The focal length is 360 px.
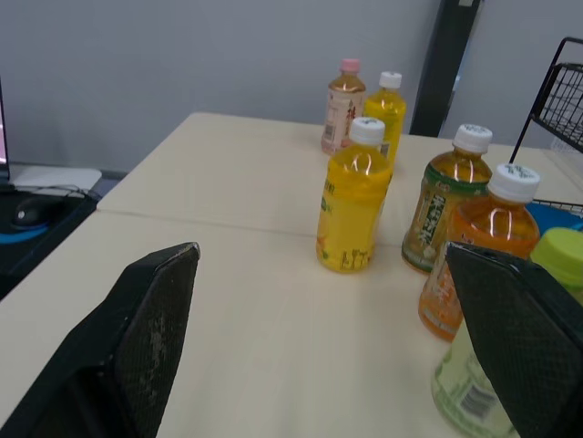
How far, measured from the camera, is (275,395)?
261 mm

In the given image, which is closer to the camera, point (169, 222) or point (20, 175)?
point (169, 222)

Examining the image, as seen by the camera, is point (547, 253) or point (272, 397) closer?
point (547, 253)

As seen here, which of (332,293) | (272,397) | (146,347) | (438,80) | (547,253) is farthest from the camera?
(438,80)

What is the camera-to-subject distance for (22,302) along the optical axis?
0.32 m

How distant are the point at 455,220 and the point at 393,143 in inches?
10.66

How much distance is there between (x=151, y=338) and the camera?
2.68 inches

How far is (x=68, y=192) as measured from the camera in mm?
770

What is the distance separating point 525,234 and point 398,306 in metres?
0.13

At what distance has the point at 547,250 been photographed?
0.18 m

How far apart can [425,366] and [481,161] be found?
0.608 feet

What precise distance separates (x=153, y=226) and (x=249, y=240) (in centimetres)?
11.5

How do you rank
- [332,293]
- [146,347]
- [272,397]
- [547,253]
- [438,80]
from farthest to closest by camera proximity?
[438,80]
[332,293]
[272,397]
[547,253]
[146,347]

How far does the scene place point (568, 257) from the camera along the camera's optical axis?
0.570ft

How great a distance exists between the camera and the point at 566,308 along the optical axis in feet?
0.21

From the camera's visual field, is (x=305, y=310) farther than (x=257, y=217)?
No

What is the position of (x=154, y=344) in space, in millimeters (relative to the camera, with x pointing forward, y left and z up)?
(69, 27, -24)

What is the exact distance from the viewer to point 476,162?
0.32 meters

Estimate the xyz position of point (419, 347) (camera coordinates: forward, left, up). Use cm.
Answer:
(30.4, -10.7, -10.8)

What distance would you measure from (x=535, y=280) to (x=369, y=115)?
0.46 meters

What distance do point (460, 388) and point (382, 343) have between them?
82mm

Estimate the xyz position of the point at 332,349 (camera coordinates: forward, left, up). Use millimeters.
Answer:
(297, -32, -108)

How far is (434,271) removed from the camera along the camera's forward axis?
0.30 meters
